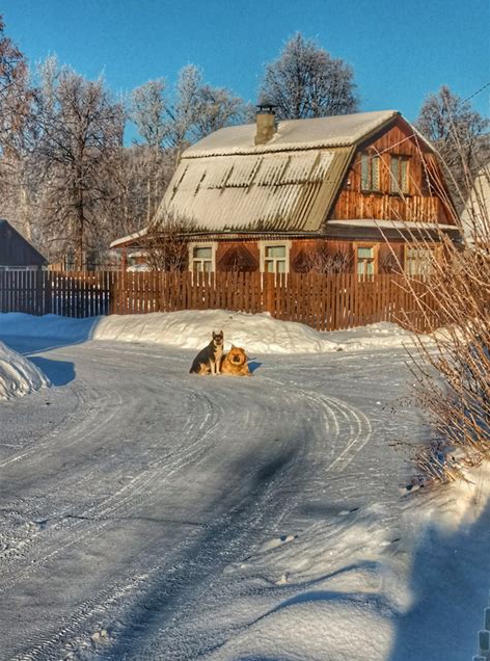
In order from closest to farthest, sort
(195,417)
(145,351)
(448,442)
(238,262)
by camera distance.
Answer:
(448,442) → (195,417) → (145,351) → (238,262)

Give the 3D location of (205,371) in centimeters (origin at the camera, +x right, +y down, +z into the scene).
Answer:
(-75, 77, 1549)

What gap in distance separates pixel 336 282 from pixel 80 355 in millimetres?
9101

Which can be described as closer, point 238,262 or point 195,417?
point 195,417

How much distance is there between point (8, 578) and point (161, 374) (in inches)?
395

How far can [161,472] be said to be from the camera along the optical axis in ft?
26.7

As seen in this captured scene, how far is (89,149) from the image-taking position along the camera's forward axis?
44.4m

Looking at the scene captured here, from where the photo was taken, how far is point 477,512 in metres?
5.45

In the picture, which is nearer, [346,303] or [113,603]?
[113,603]

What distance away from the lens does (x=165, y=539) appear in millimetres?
6169

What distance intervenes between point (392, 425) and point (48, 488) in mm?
4747

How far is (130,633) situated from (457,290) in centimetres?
341

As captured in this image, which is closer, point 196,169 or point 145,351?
point 145,351

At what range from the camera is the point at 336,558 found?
5.22m

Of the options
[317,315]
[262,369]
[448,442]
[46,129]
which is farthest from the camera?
[46,129]

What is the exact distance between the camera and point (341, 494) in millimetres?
7270

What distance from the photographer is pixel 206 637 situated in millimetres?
4462

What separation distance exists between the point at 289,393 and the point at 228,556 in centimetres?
760

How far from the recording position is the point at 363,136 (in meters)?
29.9

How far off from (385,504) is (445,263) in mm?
1873

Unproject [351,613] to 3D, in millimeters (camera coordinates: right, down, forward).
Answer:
(542, 1440, 4212)

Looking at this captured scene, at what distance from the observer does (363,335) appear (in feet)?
75.1

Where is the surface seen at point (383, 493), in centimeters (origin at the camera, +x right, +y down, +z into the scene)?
(120, 141, 716)
